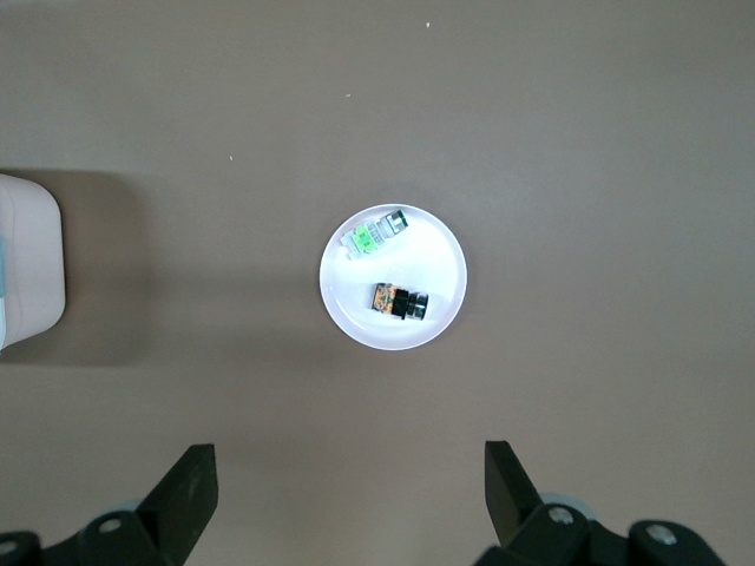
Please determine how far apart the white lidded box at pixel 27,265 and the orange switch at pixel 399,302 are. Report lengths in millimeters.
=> 425 mm
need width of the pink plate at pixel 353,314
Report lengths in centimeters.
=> 18.4 cm
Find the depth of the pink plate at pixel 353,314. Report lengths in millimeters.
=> 586 mm
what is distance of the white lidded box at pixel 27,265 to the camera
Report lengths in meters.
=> 0.509 m
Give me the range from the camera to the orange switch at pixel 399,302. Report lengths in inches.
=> 22.0 in
